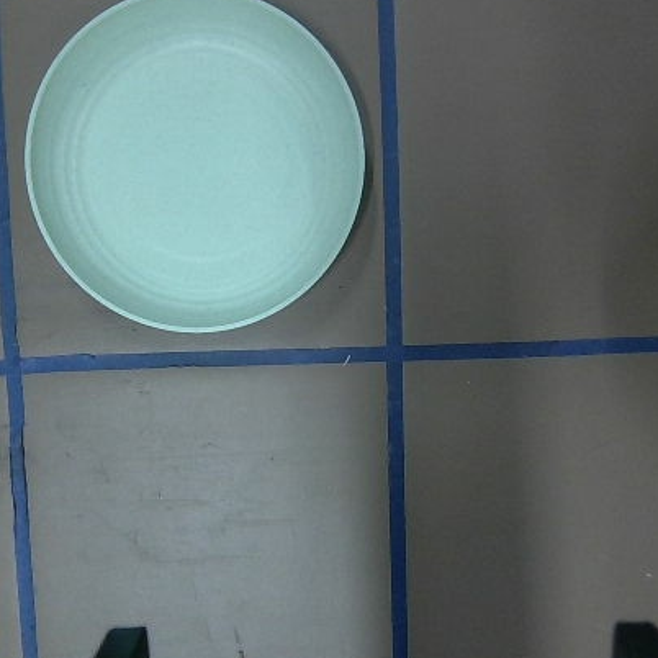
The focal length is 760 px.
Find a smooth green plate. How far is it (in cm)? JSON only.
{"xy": [193, 139], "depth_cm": 46.5}
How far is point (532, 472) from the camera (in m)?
0.483
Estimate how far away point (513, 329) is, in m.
0.476
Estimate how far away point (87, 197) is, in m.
0.466
